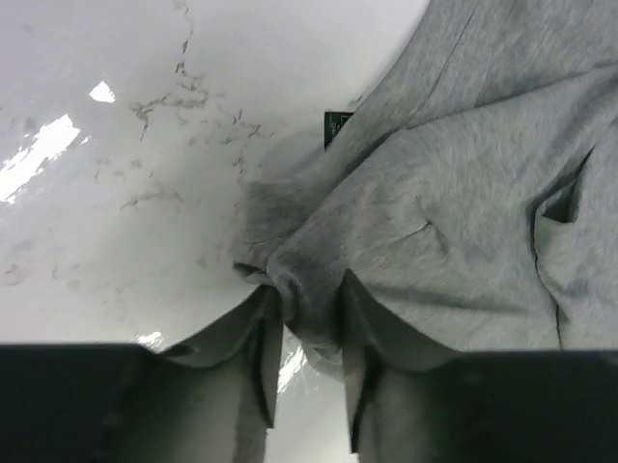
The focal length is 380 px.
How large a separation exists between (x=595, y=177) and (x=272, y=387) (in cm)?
19.4

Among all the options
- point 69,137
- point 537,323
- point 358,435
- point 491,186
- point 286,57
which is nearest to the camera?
point 358,435

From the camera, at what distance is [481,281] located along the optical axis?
0.608ft

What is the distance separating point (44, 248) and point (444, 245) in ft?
0.501

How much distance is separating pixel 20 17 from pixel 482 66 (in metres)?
0.164

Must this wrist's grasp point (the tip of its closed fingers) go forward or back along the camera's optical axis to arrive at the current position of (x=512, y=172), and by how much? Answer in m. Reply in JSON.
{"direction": "forward", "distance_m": 0.027}

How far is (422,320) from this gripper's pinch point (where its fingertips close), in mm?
65

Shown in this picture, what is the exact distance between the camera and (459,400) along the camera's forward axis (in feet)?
0.117

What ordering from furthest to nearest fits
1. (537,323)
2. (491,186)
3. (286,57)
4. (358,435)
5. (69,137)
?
(537,323) → (491,186) → (286,57) → (69,137) → (358,435)

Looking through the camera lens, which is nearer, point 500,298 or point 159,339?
point 159,339

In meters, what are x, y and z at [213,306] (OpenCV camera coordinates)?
(-0.039, 0.028, 0.146)

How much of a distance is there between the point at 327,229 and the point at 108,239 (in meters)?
0.075

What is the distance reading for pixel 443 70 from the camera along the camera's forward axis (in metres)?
0.156

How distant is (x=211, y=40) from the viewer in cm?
12.3

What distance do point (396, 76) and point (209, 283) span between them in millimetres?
109

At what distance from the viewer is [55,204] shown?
11.6 cm

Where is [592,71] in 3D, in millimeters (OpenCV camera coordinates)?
(136, -79, 183)

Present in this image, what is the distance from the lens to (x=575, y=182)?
0.632ft

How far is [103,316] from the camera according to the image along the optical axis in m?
0.130

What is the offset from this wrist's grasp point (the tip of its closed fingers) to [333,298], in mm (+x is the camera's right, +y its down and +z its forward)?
(9, 5, -13)

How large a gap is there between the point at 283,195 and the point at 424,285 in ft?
0.258

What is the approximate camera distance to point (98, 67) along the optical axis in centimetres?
11.2

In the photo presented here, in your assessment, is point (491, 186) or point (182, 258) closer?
point (182, 258)

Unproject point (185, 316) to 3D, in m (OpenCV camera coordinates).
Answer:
(-0.048, 0.032, 0.142)

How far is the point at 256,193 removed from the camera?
0.141 m

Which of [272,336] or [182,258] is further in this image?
[182,258]

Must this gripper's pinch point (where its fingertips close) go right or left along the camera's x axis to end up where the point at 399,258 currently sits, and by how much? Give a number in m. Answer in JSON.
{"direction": "right", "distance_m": 0.038}
